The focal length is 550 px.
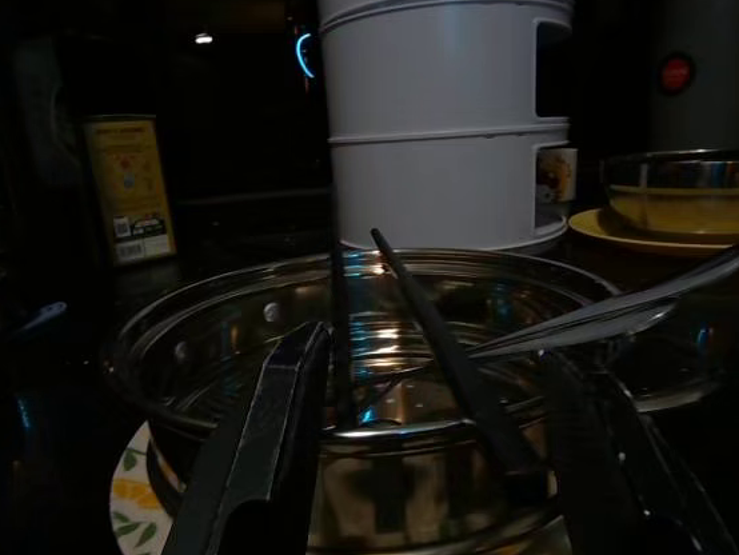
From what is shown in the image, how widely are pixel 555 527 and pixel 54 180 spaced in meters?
0.460

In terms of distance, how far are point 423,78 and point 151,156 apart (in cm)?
29.5

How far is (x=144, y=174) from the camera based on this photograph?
1.821 ft

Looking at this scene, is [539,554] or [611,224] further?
[611,224]

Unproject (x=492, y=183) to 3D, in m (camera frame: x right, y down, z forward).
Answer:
(0.103, -0.079, 0.447)

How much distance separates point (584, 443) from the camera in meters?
0.079

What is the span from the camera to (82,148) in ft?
1.631

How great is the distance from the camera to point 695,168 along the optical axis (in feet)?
1.381

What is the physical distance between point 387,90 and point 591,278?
31.5 centimetres

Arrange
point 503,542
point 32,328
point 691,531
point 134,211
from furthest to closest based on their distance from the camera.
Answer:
point 134,211 → point 32,328 → point 503,542 → point 691,531

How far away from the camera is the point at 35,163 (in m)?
0.435

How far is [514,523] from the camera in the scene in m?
0.138

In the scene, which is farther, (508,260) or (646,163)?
(646,163)

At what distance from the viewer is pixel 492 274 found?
22.3cm

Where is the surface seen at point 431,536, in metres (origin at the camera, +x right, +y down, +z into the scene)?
(0.016, 0.065, 0.134)

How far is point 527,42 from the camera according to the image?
1.419ft

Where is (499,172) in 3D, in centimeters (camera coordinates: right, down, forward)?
(10.9, -8.8, 44.7)

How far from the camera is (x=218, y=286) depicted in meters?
0.233

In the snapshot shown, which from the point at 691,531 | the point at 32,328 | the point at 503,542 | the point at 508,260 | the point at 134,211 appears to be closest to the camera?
the point at 691,531

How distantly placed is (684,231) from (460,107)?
0.218 meters

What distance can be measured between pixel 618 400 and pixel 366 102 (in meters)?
0.418

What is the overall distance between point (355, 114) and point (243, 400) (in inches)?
16.62

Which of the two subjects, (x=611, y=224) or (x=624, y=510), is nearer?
(x=624, y=510)
